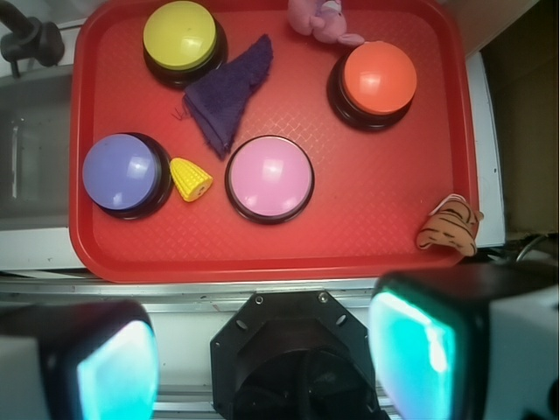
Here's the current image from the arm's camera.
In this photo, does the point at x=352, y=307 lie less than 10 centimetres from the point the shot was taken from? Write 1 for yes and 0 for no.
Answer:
0
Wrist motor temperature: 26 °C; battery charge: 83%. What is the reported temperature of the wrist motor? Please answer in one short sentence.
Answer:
The reported wrist motor temperature is 26 °C.
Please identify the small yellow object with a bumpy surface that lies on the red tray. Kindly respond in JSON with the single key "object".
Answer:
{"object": "toy corn cob"}
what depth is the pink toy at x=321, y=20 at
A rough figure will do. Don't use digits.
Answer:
twenty-six centimetres
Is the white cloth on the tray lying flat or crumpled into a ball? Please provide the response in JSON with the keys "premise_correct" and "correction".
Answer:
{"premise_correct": false, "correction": "The cloth on the tray is dark purple, not white."}
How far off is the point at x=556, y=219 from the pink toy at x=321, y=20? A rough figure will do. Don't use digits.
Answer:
twenty-nine centimetres
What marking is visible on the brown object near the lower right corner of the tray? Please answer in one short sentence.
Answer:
The brown object is marked with dark stripes.
